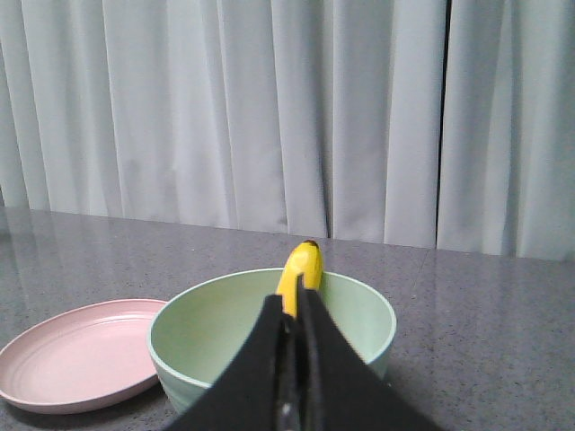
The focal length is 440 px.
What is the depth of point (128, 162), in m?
1.020
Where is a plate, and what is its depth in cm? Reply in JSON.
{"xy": [73, 355], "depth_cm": 49.3}
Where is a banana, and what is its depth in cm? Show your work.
Position in the image: (305, 264)
Opposite edges: (282, 272), (321, 285)
Size in pixels = sqrt((321 - 282)^2 + (285 - 272)^2) = 41 px
Physical size ≈ 4.0 cm
Distance from the camera = focal length * physical size / size in pixels = 440 * 4.0 / 41 = 42.9 cm
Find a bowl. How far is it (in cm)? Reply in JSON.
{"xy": [225, 333], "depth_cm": 43.5}
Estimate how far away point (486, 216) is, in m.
0.745
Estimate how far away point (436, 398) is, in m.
0.404
